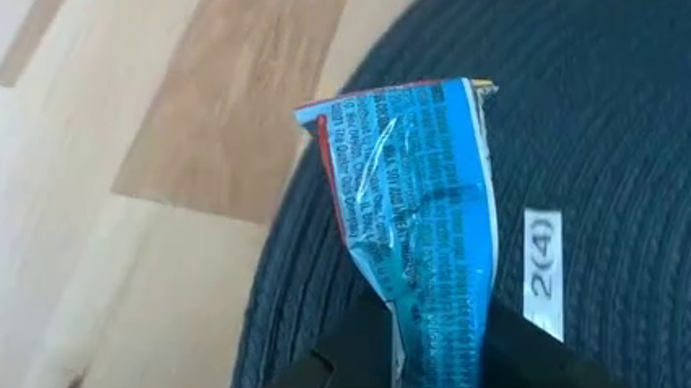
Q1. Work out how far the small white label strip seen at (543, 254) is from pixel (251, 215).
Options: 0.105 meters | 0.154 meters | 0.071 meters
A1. 0.071 meters

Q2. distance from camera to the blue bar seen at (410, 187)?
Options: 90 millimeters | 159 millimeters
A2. 90 millimeters

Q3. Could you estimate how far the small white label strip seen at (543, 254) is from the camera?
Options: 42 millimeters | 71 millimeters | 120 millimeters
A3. 120 millimeters

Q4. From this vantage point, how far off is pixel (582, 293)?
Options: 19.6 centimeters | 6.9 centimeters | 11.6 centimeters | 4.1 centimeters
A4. 11.6 centimeters

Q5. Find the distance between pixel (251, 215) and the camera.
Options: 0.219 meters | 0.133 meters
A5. 0.133 meters

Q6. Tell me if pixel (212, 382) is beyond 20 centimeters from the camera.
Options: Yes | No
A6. No

